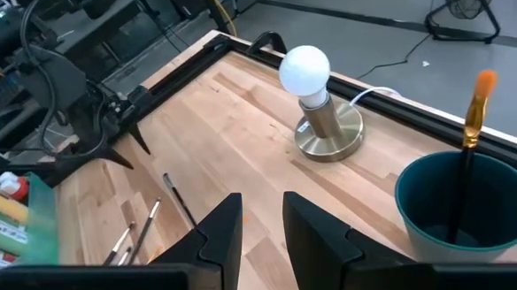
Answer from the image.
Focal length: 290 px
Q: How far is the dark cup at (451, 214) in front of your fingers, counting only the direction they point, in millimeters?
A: Approximately 109 mm.
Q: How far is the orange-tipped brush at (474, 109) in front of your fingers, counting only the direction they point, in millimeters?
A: Approximately 104 mm.
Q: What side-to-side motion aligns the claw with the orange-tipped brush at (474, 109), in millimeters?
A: For the orange-tipped brush at (474, 109): 156 mm to the right.
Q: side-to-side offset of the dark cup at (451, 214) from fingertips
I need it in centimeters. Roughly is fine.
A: 17 cm to the right, roughly.
